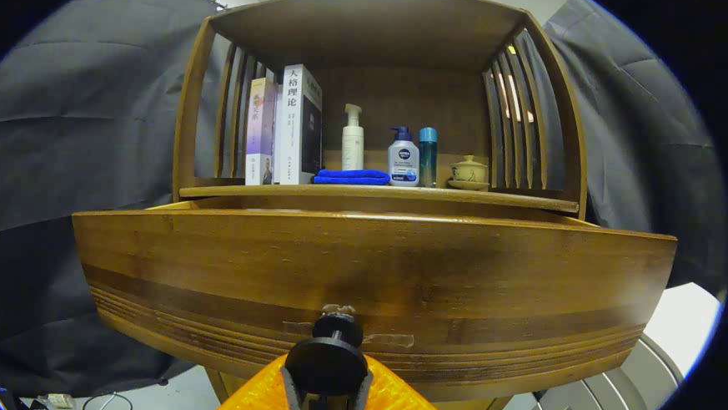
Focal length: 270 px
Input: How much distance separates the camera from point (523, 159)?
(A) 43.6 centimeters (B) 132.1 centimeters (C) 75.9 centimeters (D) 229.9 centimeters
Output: A
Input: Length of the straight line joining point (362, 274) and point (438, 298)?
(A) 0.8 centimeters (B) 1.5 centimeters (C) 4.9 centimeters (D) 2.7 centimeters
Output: C
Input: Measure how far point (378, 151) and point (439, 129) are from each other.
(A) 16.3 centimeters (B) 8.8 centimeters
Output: A
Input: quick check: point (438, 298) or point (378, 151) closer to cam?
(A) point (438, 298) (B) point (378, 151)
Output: A
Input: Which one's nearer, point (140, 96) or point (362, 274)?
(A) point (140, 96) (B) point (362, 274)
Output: B
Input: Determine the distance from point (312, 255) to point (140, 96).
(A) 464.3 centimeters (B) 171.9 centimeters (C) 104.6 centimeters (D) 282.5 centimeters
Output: C
